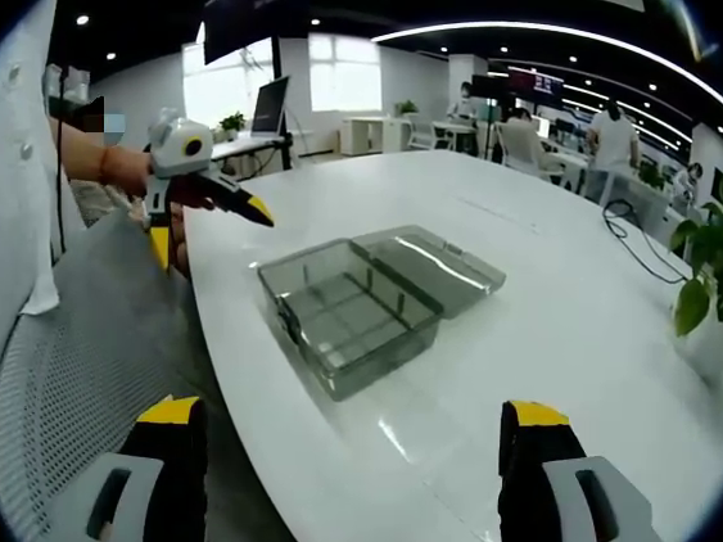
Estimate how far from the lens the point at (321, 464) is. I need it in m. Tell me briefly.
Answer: The depth of the point at (321, 464) is 0.153 m.
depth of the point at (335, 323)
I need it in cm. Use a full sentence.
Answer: The distance between the lens and the point at (335, 323) is 27.0 cm.
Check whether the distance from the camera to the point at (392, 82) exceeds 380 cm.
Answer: yes
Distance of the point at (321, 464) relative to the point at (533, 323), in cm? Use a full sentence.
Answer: In the real scene, the point at (533, 323) and the point at (321, 464) are separated by 26.1 cm, point to point.
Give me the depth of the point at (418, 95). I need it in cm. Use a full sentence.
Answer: In this image, the depth of the point at (418, 95) is roughly 507.0 cm.
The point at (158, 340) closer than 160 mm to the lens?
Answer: no
